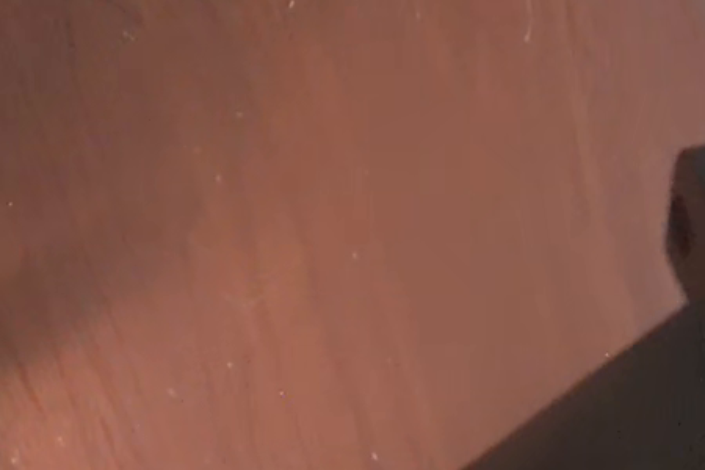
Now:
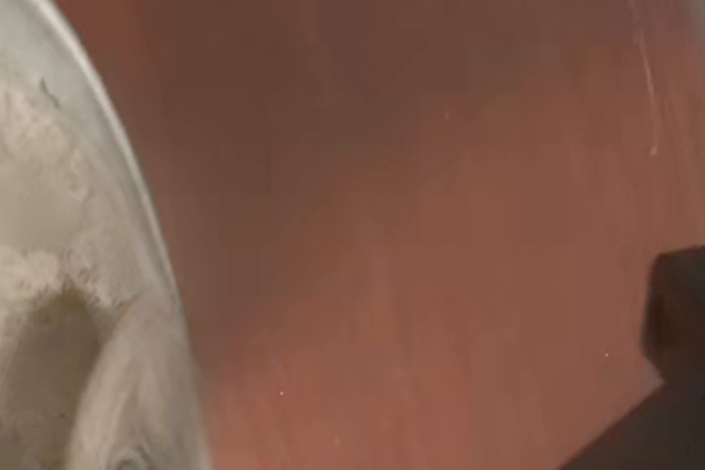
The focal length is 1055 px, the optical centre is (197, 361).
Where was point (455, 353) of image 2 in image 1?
[307, 275]
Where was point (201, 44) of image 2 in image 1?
out of view
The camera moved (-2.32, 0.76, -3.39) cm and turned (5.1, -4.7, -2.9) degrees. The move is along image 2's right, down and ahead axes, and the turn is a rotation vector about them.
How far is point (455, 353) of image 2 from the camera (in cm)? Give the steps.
Match in image 1: (307, 275)
Lens distortion: small
With the camera's turn undone = (307, 275) rotated by (-5.1, 4.7, 2.9) degrees = (397, 377)
Disparity in x = 397 − 455 = -58 px
Pixels from centre = 397 − 197 = 200 px
Depth = (focal length × move right − pixels from centre × move ahead) / disparity = (1055 × (-2.32) − 200 × (-3.39)) / (-58) = (-2447.6 − (-678)) / (-58) = -1769.6 / (-58) = 30.5 cm
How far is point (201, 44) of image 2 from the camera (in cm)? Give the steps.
Match in image 1: out of view, so can't triangulate
Estimated depth ≈ 24.5 cm
